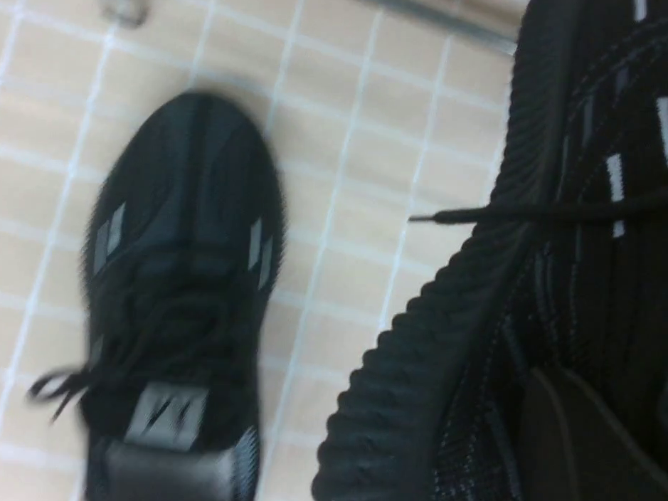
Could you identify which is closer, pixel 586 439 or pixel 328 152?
pixel 586 439

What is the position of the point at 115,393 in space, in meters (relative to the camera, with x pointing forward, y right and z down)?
(0.255, -0.087, 0.057)

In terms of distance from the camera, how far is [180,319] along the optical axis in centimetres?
27.9

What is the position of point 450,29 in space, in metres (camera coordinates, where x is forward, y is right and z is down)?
(0.410, 0.074, -0.140)

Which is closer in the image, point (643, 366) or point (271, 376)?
point (643, 366)

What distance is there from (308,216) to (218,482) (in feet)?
0.548

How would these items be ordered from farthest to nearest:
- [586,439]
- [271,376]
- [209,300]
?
[271,376] → [209,300] → [586,439]

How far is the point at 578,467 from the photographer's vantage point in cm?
8.7

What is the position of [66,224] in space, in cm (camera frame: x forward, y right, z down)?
(35.0, -14.6, -1.4)

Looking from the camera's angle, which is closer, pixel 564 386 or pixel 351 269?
pixel 564 386

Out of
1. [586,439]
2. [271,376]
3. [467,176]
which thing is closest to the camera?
[586,439]

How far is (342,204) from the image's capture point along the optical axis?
386 mm

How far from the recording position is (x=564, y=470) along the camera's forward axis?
8.9 cm

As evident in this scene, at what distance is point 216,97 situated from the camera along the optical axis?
336 millimetres

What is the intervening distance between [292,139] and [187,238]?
4.35 inches

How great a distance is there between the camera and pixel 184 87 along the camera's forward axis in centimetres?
36.9

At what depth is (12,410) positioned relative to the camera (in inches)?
13.28

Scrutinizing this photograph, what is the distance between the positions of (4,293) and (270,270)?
0.466ft

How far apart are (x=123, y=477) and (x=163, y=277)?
0.281 feet

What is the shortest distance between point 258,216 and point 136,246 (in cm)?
6.3

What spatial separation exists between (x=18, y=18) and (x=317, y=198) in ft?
0.624

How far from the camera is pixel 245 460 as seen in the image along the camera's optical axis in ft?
0.916

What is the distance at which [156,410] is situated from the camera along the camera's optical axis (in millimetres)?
251
